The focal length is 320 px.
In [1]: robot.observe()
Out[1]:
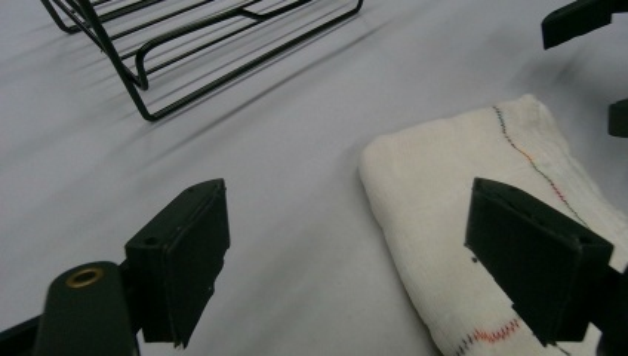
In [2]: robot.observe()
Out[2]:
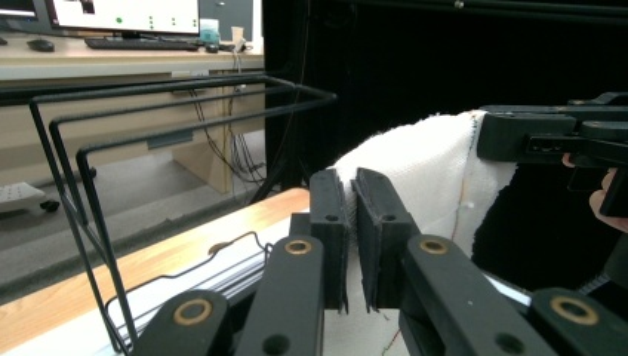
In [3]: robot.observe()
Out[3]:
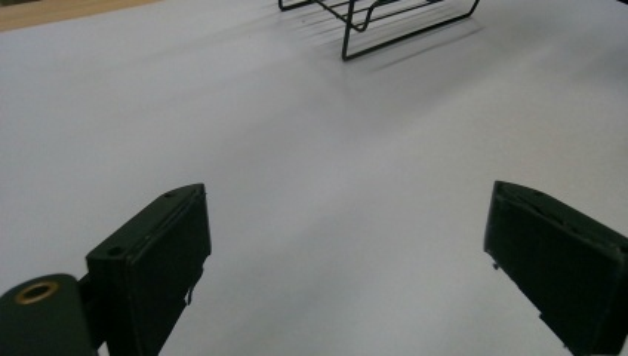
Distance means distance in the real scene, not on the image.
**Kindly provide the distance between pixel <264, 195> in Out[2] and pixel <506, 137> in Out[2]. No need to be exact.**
About 1495 millimeters.

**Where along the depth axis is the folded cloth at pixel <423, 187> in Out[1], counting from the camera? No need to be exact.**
About 171 millimeters.

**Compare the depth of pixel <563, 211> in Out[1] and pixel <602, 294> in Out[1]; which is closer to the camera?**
Pixel <602, 294> in Out[1].

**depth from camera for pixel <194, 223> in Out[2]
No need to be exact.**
About 1552 millimeters.

